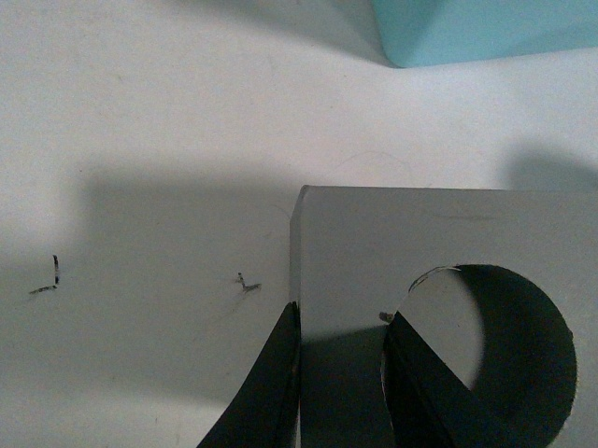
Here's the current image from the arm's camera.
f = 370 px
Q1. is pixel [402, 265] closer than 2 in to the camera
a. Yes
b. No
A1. b

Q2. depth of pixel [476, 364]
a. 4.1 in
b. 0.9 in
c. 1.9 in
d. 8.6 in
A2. a

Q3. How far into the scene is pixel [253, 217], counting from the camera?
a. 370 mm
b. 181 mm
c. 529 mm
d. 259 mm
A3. b

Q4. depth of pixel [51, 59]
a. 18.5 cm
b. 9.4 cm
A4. a

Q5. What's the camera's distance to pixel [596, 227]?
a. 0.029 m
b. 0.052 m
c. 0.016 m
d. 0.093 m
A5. d

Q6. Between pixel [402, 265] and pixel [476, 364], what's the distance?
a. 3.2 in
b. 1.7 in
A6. b

